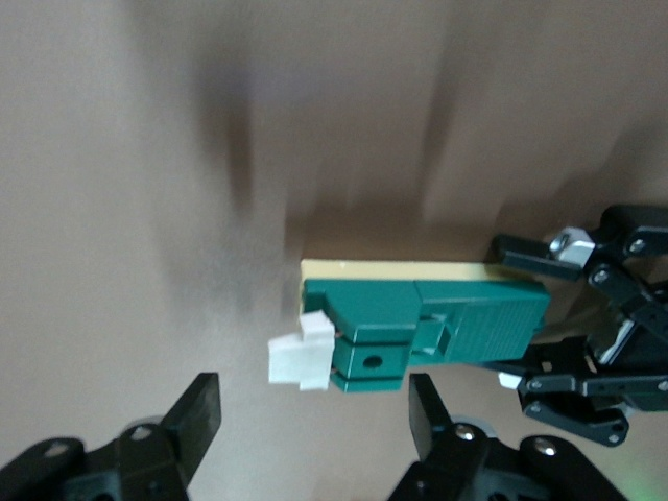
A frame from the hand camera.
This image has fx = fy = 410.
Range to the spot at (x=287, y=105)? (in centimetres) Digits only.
15.3
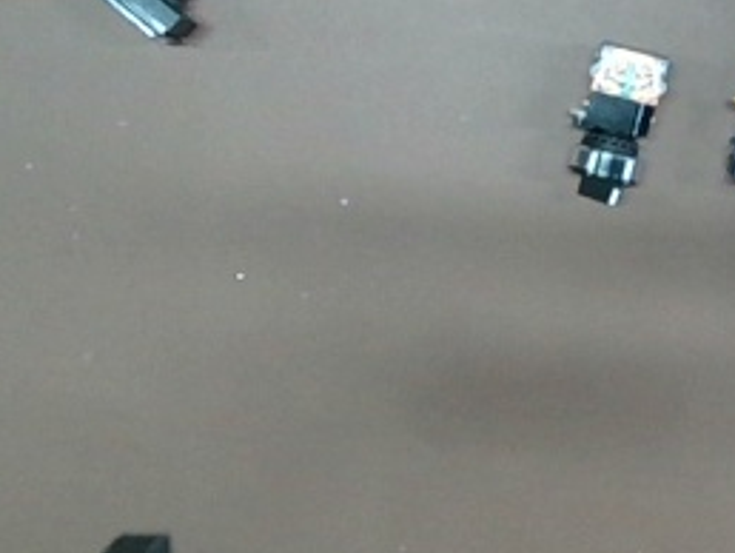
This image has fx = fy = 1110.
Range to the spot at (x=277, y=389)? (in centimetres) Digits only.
60.2
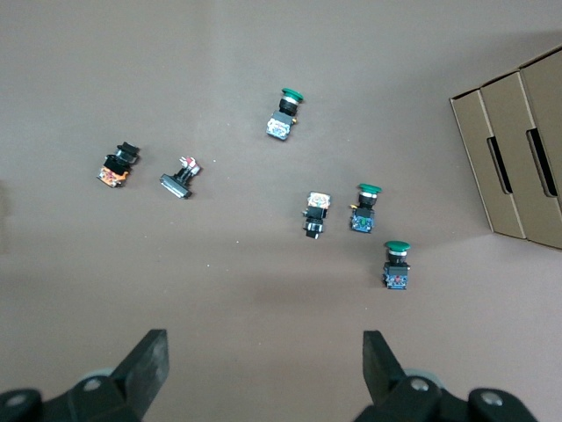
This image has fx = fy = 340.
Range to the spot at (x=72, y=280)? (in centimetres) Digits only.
60.7
